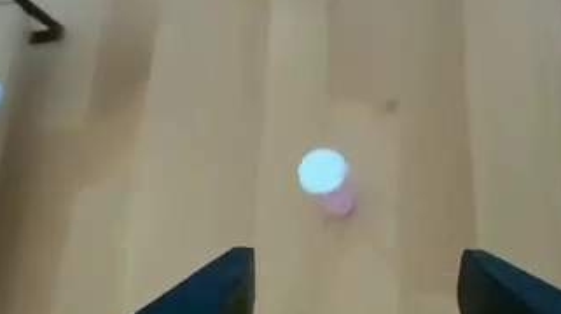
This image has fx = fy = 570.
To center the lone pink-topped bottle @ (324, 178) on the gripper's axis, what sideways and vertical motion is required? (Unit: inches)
left by 0.1; down by 2.1
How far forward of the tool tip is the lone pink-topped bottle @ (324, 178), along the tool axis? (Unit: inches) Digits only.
7.8
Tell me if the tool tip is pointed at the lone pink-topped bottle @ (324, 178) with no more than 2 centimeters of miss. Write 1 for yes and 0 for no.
0
